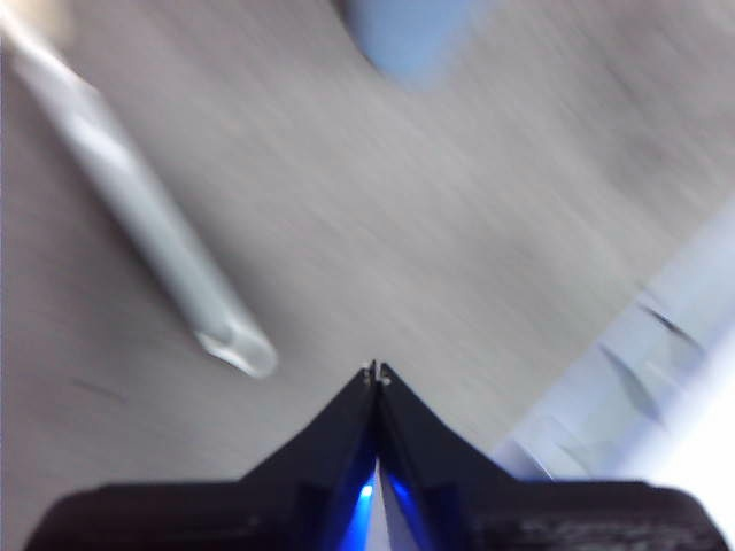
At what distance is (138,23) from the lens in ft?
1.004

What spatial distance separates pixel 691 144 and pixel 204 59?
34.1cm

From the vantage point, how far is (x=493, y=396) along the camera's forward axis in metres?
0.288

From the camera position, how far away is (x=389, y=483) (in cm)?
10.4

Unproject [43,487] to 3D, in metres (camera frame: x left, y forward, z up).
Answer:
(0.146, 0.229, -0.093)

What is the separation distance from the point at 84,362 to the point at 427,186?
20.8cm

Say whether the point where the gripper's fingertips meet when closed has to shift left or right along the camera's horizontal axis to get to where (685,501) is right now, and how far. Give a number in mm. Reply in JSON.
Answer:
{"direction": "right", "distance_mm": 31}

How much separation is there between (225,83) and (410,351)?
19.1cm

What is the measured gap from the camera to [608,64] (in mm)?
386

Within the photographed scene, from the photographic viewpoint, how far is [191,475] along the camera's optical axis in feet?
0.795

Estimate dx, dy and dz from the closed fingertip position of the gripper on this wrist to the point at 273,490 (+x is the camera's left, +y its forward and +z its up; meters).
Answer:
(0.012, -0.067, 0.006)

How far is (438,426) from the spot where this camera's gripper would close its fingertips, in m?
0.029

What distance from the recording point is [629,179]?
1.175ft

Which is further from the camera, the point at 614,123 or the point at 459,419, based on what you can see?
the point at 614,123

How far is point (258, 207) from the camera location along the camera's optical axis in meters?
0.291

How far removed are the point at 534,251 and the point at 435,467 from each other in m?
0.261

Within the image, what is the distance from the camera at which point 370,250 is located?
11.76 inches

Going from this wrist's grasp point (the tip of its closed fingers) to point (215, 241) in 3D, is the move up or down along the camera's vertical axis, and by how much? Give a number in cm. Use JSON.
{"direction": "up", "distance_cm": 4.8}

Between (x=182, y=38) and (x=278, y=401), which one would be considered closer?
(x=278, y=401)

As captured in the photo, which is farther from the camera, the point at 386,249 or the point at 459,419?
the point at 386,249

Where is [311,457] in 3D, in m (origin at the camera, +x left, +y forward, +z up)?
(0.011, 0.086, -0.030)

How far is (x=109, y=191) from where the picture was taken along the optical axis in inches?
10.84

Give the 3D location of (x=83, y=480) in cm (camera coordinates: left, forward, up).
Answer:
(13.0, 23.3, -9.1)

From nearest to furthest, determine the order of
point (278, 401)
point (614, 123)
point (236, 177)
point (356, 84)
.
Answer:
point (278, 401) < point (236, 177) < point (356, 84) < point (614, 123)

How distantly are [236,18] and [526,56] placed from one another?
197 mm

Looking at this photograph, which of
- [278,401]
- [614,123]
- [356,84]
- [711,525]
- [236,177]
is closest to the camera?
[711,525]
